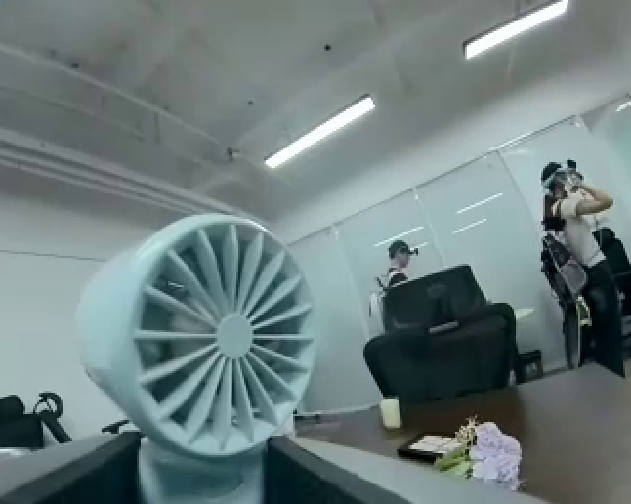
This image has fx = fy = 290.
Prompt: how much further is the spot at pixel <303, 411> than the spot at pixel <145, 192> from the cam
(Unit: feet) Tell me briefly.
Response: 4.3 feet behind.

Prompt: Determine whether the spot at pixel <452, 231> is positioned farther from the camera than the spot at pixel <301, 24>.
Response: Yes.

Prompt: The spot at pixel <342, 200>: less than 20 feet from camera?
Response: Yes.

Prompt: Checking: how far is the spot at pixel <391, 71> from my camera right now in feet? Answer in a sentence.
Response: The spot at pixel <391, 71> sits about 11.4 feet away.

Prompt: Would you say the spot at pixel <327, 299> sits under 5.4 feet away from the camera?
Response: No.

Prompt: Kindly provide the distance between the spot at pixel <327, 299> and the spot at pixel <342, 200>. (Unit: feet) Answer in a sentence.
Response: They're about 4.3 feet apart.

